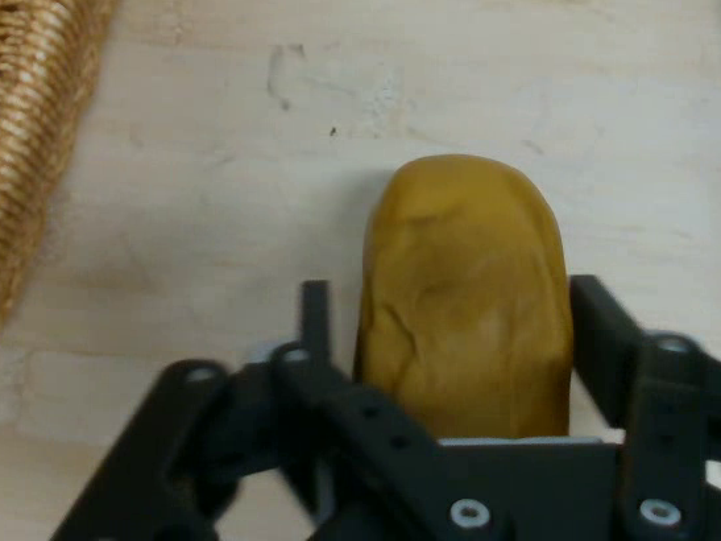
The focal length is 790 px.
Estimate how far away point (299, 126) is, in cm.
23.5
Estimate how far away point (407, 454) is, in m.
0.10
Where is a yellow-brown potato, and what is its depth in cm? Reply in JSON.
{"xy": [465, 333], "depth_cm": 16.7}
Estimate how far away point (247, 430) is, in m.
0.14
